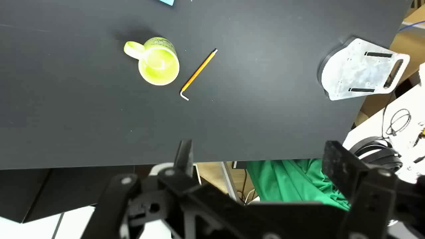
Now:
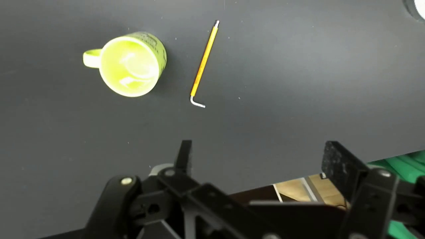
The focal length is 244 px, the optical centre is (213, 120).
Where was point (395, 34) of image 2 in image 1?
[308, 89]
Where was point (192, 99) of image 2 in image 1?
[182, 93]
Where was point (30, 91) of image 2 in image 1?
[55, 50]
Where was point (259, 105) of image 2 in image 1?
[222, 108]
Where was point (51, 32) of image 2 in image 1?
[95, 15]
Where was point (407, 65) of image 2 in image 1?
[308, 108]
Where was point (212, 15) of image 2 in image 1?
[212, 43]
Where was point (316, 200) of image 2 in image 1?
[229, 182]
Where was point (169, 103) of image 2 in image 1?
[164, 91]
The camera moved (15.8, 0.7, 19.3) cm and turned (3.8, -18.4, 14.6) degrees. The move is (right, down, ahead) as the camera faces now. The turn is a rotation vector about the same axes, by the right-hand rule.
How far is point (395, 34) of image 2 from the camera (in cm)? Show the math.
Match in image 1: (308, 89)
Lens distortion: small
Corrected for the turn = (308, 89) rotated by (-3.8, 18.4, -14.6) degrees = (401, 62)
Shift in y = 62 - 34 = 28 px
Pixels from centre = 62 - 120 = -58 px
Depth = (focal length * move down - pixels from centre * move ahead) / shift = (244 * 0.7 - (-58) * 19.3) / 28 = (170.8 - (-1119.4)) / 28 = 1290.2 / 28 = 46.1 cm
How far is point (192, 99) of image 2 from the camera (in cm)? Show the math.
Match in image 1: (182, 93)
Lens distortion: small
Corrected for the turn = (182, 93) rotated by (-3.8, 18.4, -14.6) degrees = (256, 108)
Shift in x = 256 - 192 = 64 px
Pixels from centre = 256 - 213 = 43 px
Depth = (focal length * move right - pixels from centre * move ahead) / shift = (244 * 15.8 - 43 * 19.3) / 64 = (3855.2 - 829.9) / 64 = 3025.3 / 64 = 47.3 cm
